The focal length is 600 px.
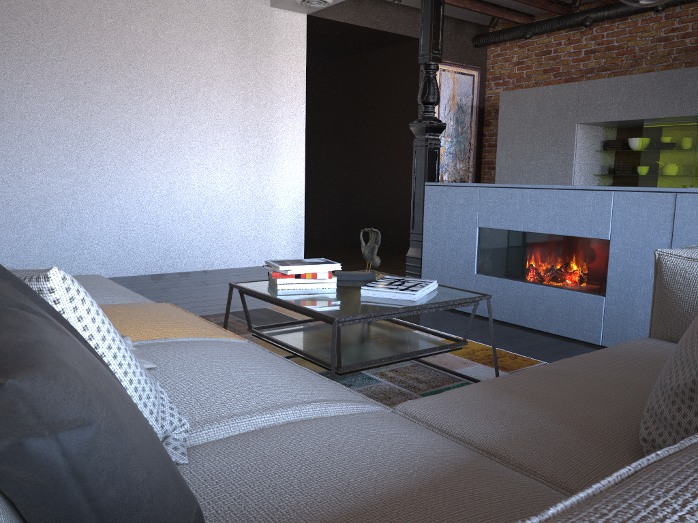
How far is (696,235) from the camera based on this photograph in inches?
108

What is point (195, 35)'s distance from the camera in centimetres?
520

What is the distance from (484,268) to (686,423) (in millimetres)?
2910

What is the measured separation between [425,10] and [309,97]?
4.44m

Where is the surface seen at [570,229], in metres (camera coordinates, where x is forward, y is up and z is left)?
(3.26, 0.19, -1.19)

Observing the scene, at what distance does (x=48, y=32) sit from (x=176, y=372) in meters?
4.23

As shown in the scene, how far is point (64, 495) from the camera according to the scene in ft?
1.62

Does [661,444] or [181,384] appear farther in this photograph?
[181,384]

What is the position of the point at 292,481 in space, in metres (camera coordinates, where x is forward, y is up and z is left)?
(0.86, -0.31, 0.08)

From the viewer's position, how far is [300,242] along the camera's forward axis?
6.11 m

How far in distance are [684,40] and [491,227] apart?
343cm

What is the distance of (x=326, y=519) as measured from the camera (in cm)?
77

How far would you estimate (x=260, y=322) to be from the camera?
139 inches

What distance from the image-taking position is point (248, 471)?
0.89 metres

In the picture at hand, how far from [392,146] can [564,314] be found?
4.30 m

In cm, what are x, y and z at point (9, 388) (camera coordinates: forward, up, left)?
(42, -9, 24)

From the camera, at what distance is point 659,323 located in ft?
6.29

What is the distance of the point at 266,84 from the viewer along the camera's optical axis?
18.6 ft

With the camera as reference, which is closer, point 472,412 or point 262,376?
point 472,412

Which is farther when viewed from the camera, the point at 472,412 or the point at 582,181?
the point at 582,181

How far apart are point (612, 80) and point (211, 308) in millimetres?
4060

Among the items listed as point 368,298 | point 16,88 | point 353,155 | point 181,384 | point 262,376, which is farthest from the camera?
point 353,155

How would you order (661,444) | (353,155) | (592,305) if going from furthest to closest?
(353,155)
(592,305)
(661,444)
